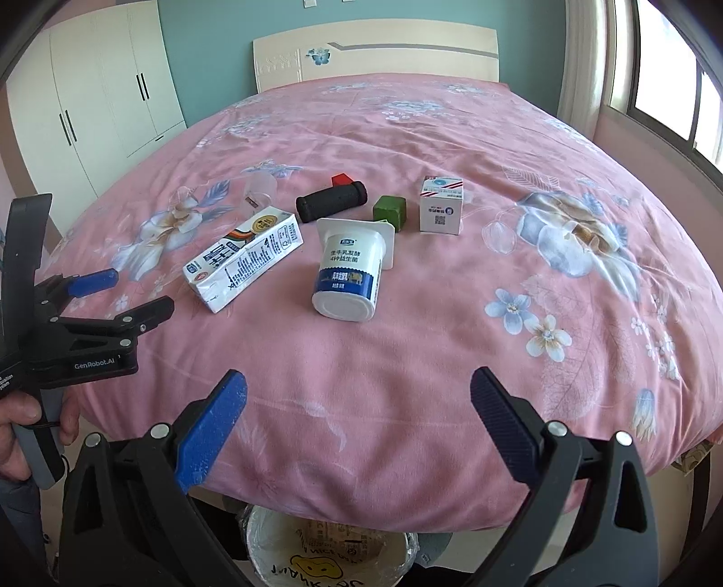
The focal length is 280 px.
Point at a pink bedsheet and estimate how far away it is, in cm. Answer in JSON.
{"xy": [570, 284], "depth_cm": 21.6}
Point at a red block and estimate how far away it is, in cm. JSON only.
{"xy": [340, 180], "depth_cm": 35.2}
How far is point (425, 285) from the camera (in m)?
0.23
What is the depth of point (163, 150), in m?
0.80
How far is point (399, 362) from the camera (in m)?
0.19
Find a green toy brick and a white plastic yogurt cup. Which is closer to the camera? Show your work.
Green toy brick: at (390, 208), depth ≈ 28.3 cm
White plastic yogurt cup: at (357, 247), depth ≈ 20.3 cm
Depths: 20.3 < 28.3
Closer to the camera: white plastic yogurt cup
